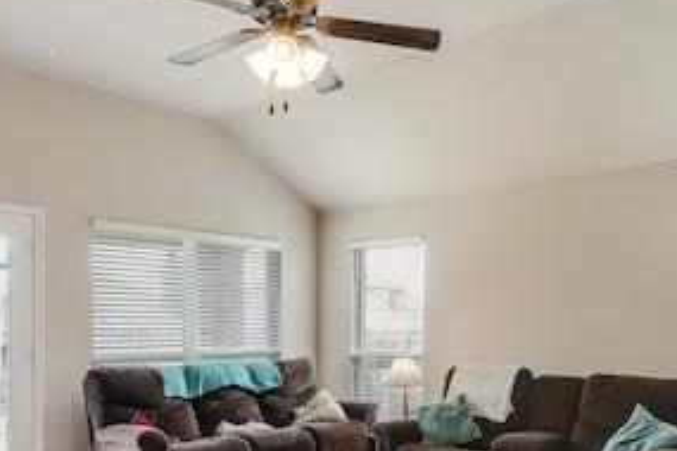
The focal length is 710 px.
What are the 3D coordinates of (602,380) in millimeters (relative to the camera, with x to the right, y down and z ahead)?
(1763, 1039, 4520)

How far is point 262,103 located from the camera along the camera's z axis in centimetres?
591

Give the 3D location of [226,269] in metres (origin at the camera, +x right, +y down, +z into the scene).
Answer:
(-0.96, 0.41, 6.35)

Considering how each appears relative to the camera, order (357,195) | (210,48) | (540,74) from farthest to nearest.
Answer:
(357,195), (540,74), (210,48)

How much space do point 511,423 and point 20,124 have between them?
3998 millimetres

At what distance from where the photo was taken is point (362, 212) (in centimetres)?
677

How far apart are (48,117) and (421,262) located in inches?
122

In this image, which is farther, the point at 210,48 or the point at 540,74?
the point at 540,74

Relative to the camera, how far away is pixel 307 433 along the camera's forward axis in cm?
521

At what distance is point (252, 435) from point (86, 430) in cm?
125

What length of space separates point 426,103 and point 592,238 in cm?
156

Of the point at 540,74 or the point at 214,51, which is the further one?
the point at 540,74

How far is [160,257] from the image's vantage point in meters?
5.89

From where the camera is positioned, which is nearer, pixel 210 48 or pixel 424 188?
pixel 210 48

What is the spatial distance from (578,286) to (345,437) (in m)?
2.12

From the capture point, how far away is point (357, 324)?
6726 mm

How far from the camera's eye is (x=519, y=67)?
4.57 metres

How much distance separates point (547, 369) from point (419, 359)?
125 centimetres

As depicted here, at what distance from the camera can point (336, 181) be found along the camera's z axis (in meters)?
6.52

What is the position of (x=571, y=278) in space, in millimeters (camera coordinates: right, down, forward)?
(1753, 409, 5198)

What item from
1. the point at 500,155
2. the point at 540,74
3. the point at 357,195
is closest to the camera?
the point at 540,74

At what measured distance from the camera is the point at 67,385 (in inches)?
203

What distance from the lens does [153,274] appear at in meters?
5.82
